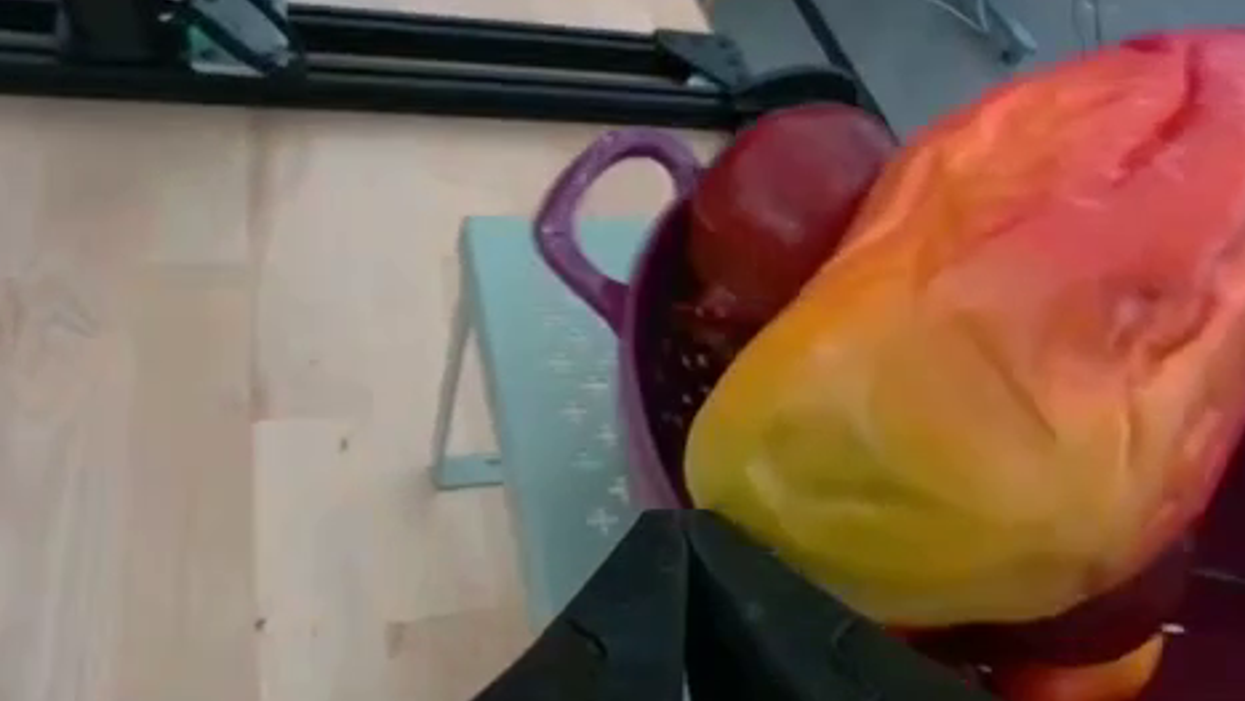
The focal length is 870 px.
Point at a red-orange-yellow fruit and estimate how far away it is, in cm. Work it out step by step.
Position in the image: (1043, 337)
Opposite edges: (881, 176), (1228, 455)
Size in the image = √((1228 - 881)² + (455 - 176)²) = 445 px
Physical size ≈ 5.7 cm
Distance from the camera = focal length × physical size / size in the image = 870 × 5.7 / 445 = 11.1 cm
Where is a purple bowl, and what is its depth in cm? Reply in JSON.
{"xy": [651, 313], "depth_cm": 16.3}
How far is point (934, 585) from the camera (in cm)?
10.3
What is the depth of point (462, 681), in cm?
33.2
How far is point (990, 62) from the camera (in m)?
2.569
